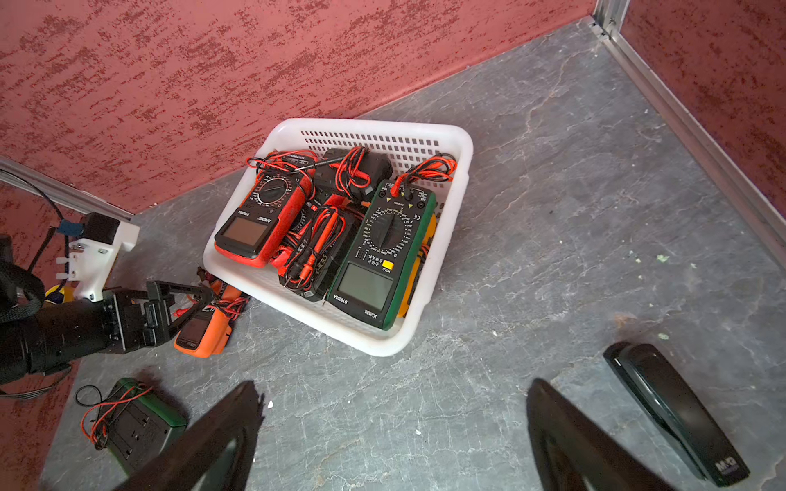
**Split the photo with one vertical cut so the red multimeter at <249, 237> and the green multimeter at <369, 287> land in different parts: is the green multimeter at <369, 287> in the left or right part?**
Right

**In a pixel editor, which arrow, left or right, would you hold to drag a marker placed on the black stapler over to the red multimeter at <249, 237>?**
Left

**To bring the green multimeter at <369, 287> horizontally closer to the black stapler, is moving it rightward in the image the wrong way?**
No

